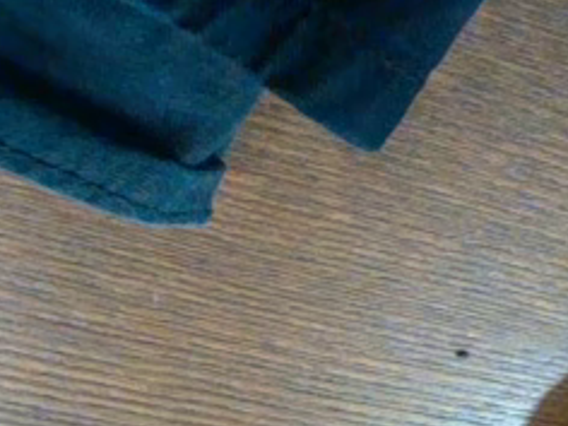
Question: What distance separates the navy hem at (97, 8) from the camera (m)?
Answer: 0.107m

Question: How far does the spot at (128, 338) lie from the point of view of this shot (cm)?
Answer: 15.8cm

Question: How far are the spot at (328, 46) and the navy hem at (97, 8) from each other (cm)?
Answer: 3.1cm

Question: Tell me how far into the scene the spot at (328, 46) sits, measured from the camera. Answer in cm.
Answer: 9.9cm

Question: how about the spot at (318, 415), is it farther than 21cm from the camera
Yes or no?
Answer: no

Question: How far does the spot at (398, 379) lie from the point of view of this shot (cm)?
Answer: 16.3cm

